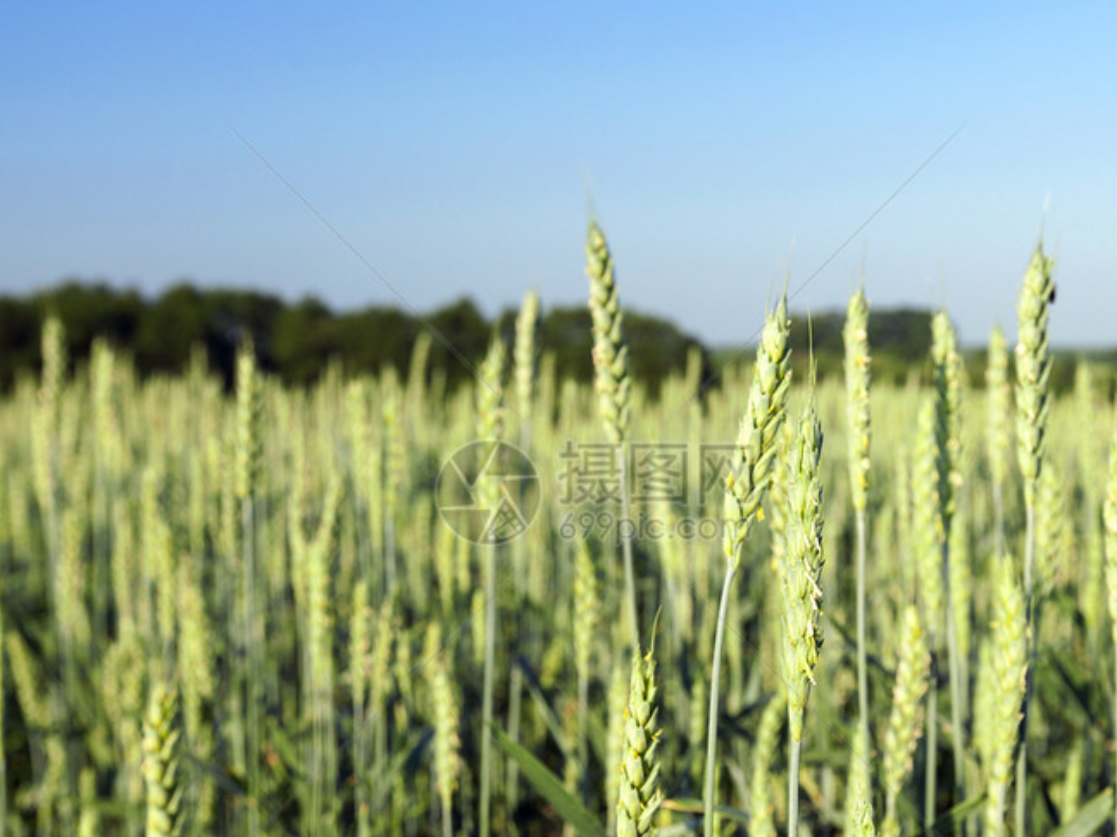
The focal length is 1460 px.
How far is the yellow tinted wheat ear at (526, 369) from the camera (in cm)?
69.6
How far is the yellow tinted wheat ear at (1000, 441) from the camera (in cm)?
71.6
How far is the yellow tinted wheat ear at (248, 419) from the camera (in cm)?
82.7
